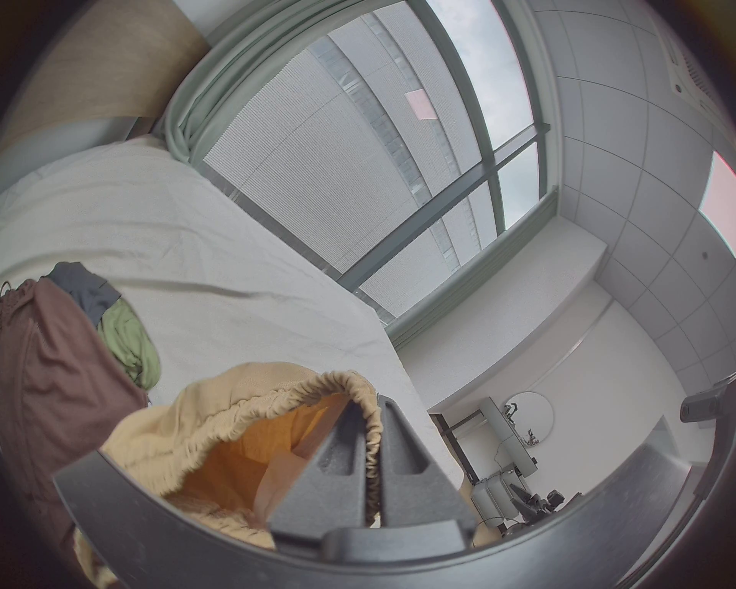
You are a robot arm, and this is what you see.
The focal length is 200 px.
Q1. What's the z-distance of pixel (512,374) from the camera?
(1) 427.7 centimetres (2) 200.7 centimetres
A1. 2

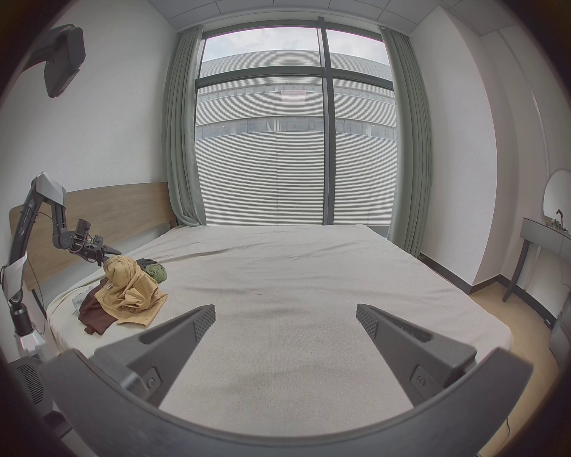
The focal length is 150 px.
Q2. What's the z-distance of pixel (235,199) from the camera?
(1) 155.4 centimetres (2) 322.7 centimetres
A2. 1

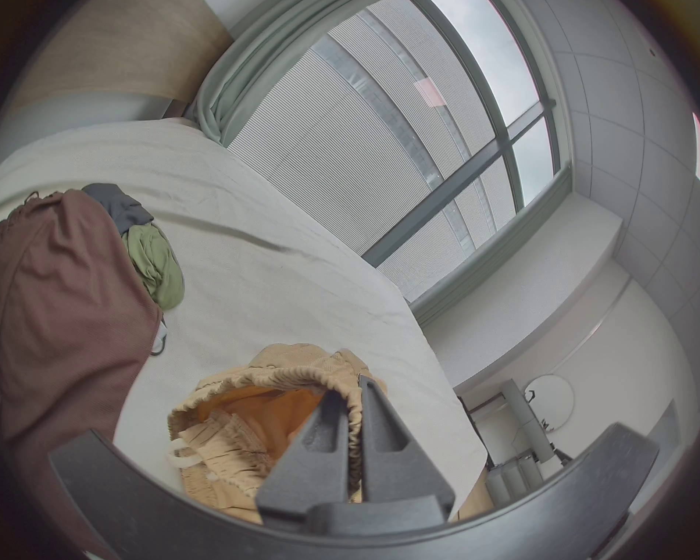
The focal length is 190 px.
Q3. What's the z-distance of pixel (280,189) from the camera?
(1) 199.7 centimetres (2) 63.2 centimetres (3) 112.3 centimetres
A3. 3

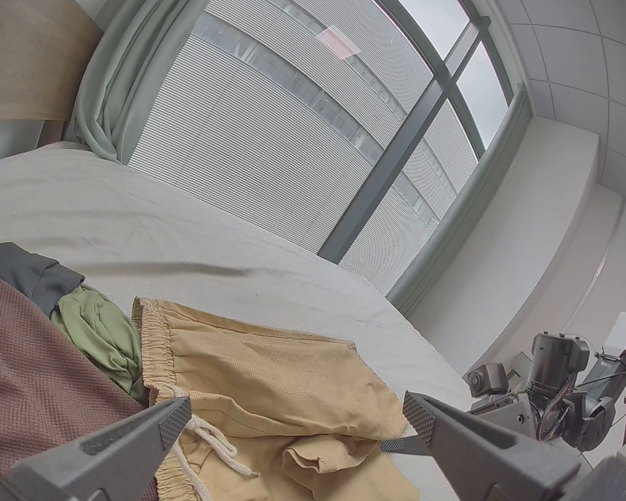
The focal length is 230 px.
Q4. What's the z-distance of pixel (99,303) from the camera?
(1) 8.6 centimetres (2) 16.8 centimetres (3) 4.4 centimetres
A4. 2

